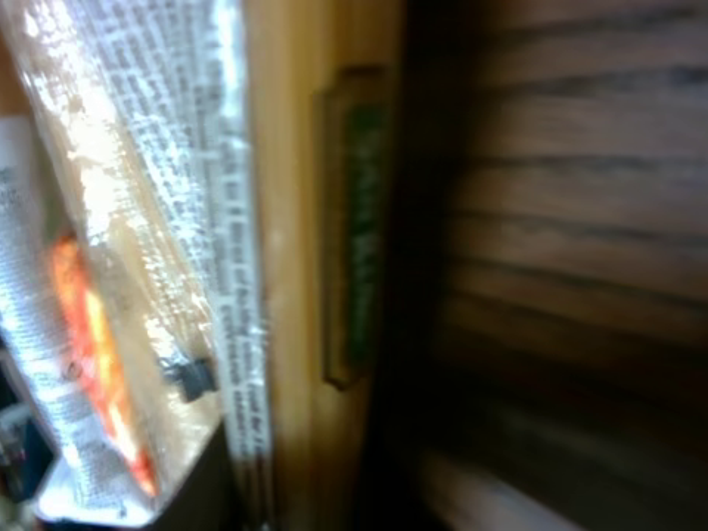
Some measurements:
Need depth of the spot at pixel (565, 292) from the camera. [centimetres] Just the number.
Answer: 7
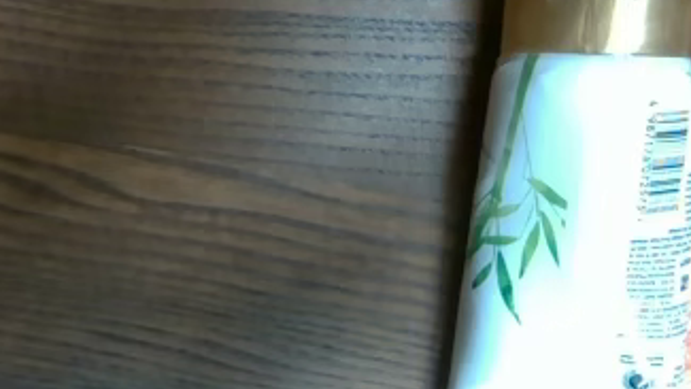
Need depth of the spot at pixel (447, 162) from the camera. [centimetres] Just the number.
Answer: 21
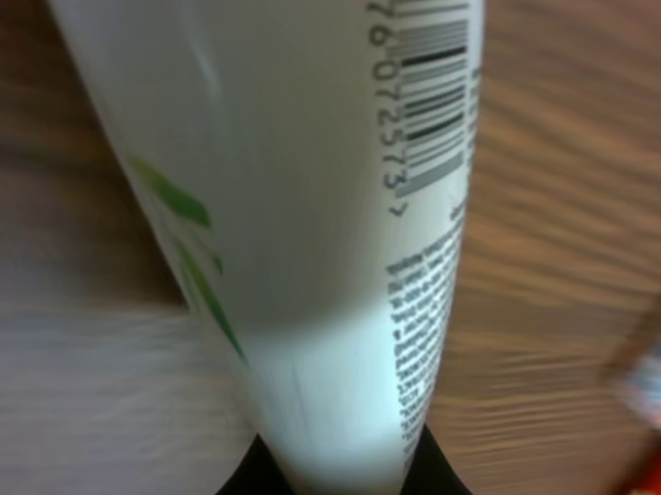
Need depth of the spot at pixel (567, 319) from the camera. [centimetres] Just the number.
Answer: 15
